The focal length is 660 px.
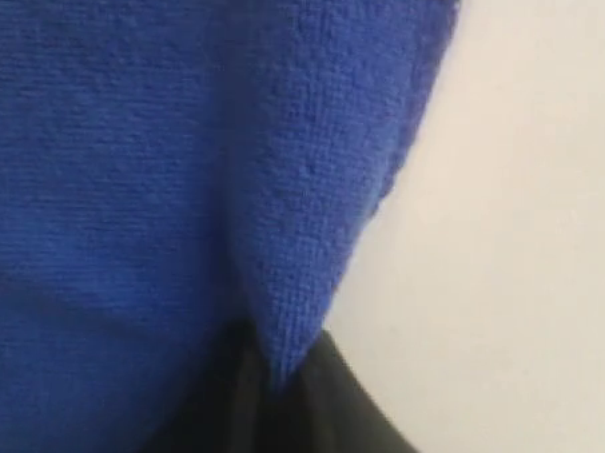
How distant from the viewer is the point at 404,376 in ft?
0.398

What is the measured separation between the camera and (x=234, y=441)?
8.0 centimetres

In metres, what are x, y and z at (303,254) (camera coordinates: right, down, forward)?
(0.000, 0.004, 0.105)

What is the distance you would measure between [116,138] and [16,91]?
1.6 centimetres

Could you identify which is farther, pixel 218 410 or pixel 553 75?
pixel 553 75

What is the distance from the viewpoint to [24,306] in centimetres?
10.9

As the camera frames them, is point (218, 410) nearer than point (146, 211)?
Yes

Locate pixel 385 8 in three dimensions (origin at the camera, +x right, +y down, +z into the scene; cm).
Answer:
(1.3, -3.3, 10.0)

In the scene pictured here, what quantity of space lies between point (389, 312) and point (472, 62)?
1.76 inches

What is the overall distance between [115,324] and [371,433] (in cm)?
5.0

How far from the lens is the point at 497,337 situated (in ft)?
0.395

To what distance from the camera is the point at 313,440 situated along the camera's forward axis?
8.2 centimetres

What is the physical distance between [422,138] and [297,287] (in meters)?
0.033

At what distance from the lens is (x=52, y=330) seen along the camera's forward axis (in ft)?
0.365

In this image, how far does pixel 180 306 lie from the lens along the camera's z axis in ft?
0.370

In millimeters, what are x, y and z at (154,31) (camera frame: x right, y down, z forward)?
(-23, -30, 100)

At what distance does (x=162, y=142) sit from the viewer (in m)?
0.104

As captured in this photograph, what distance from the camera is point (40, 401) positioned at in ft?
0.378

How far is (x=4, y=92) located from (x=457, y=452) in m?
0.101
